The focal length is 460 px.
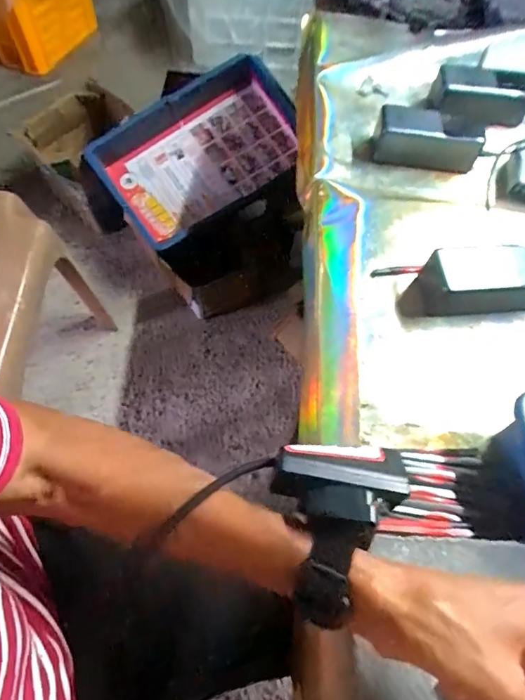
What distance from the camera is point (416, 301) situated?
0.46 meters

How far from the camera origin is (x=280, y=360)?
1012mm

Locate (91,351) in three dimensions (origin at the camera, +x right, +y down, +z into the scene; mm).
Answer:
(-374, 4, 1008)

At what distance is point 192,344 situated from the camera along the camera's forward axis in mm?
1018

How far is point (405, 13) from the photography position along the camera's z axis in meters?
0.66

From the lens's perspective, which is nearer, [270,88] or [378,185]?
[378,185]

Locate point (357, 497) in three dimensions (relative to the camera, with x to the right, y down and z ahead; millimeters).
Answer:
(47, 72, 225)

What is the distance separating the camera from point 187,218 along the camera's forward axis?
96.4cm

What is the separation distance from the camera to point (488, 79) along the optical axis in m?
0.58

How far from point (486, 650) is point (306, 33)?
78.6 centimetres

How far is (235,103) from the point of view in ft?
3.21

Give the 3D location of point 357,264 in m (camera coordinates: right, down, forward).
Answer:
(0.103, -0.093, 0.494)

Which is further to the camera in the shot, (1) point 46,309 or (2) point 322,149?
(1) point 46,309

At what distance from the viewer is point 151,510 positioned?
0.807ft

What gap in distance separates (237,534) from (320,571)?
0.04m

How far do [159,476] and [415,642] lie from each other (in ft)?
0.47

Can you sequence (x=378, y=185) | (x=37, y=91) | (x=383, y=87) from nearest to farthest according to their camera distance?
(x=378, y=185), (x=383, y=87), (x=37, y=91)

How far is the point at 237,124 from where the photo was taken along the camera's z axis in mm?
995

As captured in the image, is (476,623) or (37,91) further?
(37,91)

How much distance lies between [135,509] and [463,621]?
16.6cm

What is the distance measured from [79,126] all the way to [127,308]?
0.47 meters

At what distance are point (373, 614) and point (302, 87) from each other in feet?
2.23

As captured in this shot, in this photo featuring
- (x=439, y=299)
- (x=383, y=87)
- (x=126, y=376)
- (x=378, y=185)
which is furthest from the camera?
(x=126, y=376)
